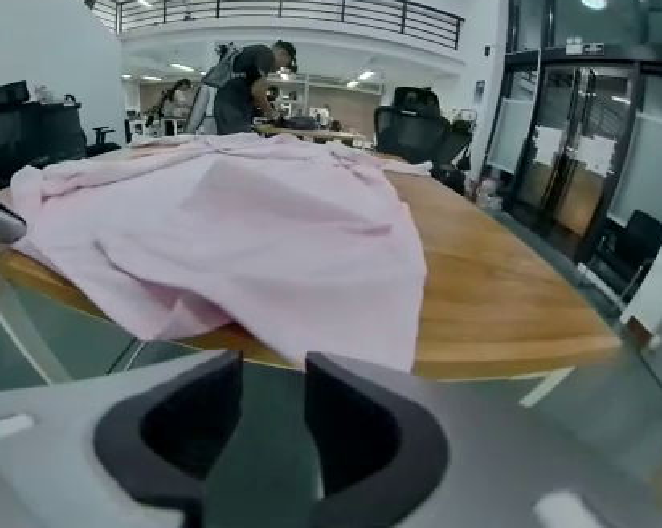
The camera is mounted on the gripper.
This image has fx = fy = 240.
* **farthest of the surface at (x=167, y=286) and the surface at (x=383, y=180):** surface at (x=383, y=180)
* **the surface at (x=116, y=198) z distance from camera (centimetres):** 24.3
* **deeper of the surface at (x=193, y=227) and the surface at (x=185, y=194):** surface at (x=185, y=194)
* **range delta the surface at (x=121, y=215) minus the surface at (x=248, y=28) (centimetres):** -314.2
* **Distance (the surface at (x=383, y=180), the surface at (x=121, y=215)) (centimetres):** 45.5
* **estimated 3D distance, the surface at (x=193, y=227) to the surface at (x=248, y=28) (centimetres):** 581.5
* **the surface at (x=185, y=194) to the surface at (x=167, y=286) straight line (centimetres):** 20.1
